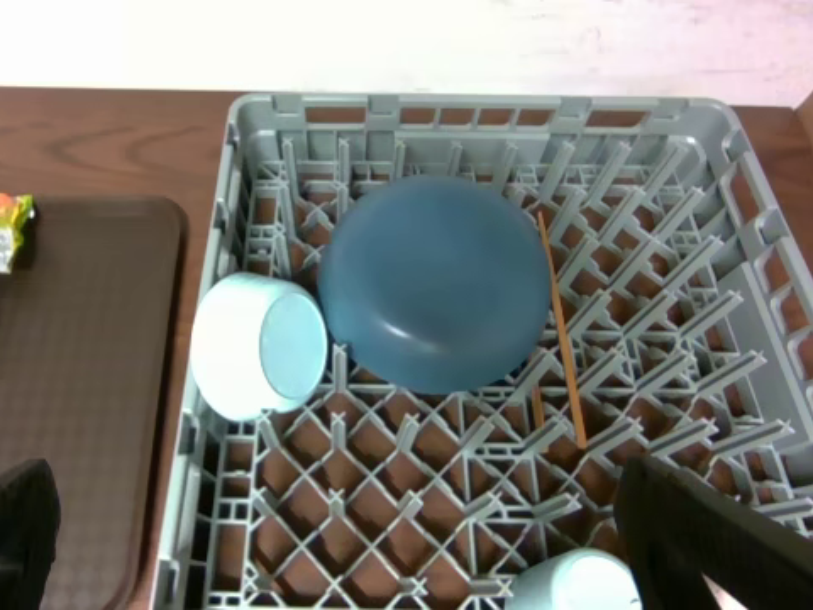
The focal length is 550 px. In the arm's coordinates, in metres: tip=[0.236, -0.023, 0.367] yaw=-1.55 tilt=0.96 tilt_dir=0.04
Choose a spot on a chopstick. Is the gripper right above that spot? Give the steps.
Chopstick: at (581, 443)
Where the gripper would land: (349, 594)
Error right in the picture ≈ 0.191 m
Error up in the picture ≈ 0.111 m
Picture right, in the arm's axes = (cos(yaw), sin(yaw)) = (cos(-1.55), sin(-1.55)) = (0.021, -1.000)
Picture up, in the arm's axes = (-sin(yaw), cos(yaw)) = (1.000, 0.021)
Move = error right · picture right + error up · picture up = 0.191 · (0.021, -1.000) + 0.111 · (1.000, 0.021) = (0.115, -0.189) m
Goal = tip + move = (0.236, -0.023) + (0.115, -0.189) = (0.351, -0.212) m
Length of the move = √(0.115² + (-0.189)²) = 0.221 m
Lined up (within 0.02 m)? 0.221 ≥ 0.02, so no
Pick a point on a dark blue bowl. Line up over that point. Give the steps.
Dark blue bowl: at (434, 270)
Where the gripper would land: (349, 594)
Error right in the picture ≈ 0.068 m
Error up in the picture ≈ 0.224 m
Picture right, in the arm's axes = (cos(yaw), sin(yaw)) = (cos(-1.55), sin(-1.55)) = (0.021, -1.000)
Picture up, in the arm's axes = (-sin(yaw), cos(yaw)) = (1.000, 0.021)
Move = error right · picture right + error up · picture up = 0.068 · (0.021, -1.000) + 0.224 · (1.000, 0.021) = (0.225, -0.063) m
Goal = tip + move = (0.236, -0.023) + (0.225, -0.063) = (0.461, -0.086) m
Length of the move = √(0.225² + (-0.063)²) = 0.234 m
Already lined up (within 0.02 m)? 0.234 ≥ 0.02, so no
